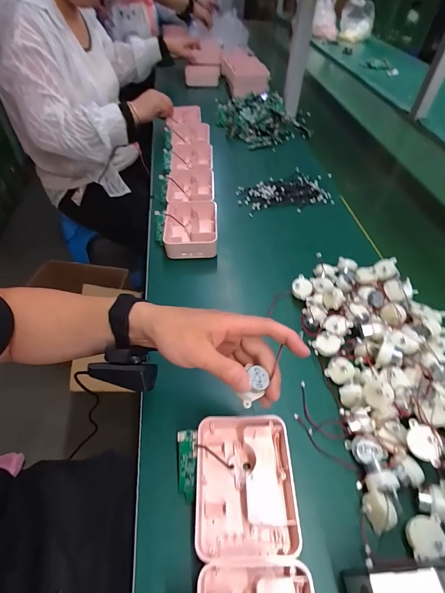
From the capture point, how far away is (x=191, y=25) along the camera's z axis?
1.429 metres

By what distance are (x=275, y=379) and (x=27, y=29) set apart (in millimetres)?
953

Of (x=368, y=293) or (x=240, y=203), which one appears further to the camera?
(x=240, y=203)

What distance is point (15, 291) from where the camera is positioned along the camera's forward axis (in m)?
0.380

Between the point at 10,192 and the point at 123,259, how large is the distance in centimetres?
90.5

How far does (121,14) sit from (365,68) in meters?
1.081

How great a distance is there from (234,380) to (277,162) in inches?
30.91

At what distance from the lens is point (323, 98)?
116.7 cm

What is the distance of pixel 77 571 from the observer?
381 millimetres

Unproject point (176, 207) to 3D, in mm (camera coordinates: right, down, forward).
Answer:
(-96, -186, 652)

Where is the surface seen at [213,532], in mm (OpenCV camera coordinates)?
(-9, 243, 321)

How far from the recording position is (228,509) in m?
0.333

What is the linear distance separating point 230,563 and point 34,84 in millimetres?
978

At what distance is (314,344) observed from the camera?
0.442 m

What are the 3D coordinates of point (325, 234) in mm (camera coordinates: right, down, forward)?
(253, -153, 768)

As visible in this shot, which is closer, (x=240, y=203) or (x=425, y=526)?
(x=425, y=526)

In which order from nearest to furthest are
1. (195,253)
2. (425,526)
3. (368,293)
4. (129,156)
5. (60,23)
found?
(425,526) → (368,293) → (195,253) → (60,23) → (129,156)

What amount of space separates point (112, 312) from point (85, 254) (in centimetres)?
101.3

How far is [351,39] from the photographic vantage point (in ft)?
5.273

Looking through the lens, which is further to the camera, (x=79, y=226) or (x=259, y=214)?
(x=79, y=226)

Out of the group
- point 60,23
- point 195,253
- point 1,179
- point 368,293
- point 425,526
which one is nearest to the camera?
point 425,526

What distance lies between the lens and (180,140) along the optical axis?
84.0 cm

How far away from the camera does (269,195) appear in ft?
2.296
